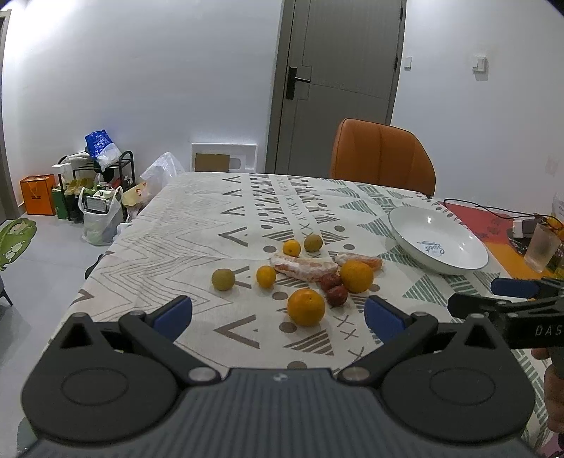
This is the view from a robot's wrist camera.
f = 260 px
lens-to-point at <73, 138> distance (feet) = 5
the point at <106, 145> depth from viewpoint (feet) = 5
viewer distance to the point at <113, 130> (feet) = 5
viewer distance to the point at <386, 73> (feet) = 5
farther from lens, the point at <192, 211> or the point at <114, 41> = point at <114, 41>
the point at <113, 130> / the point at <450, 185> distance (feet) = 7
